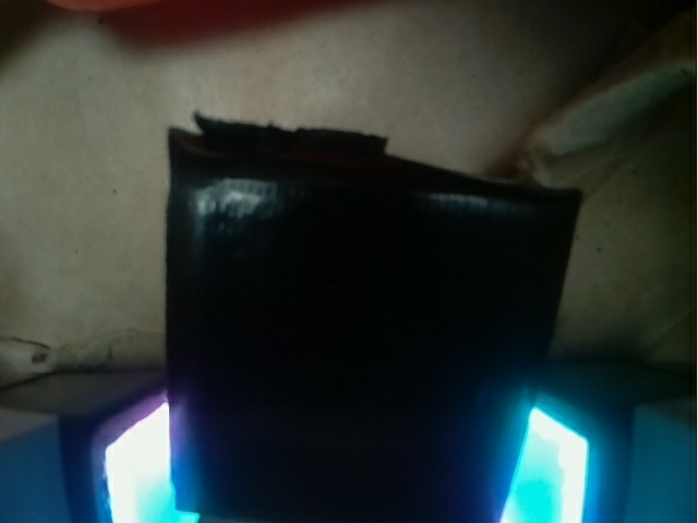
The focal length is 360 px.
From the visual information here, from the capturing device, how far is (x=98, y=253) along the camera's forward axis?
5.5 cm

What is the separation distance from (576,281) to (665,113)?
28 millimetres

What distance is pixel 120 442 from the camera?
0.165ft

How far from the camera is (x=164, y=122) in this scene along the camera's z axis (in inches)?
2.05

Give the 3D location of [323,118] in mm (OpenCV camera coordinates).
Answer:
(-1, -22, 52)

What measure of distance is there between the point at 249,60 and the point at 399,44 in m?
0.022

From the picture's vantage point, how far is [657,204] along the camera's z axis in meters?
0.050

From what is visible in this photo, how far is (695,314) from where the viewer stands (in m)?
0.051

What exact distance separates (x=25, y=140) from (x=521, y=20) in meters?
0.078

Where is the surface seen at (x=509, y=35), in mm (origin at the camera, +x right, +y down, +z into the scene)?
(26, -34, 50)

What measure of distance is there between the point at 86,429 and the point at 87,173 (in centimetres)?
3.7

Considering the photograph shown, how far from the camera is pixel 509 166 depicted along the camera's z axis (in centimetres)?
5.3

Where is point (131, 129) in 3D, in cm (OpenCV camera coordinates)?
(-3.0, -2.1, 5.2)

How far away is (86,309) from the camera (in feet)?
0.183

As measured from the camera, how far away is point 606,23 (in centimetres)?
4.9

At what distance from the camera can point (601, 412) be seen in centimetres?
4.6
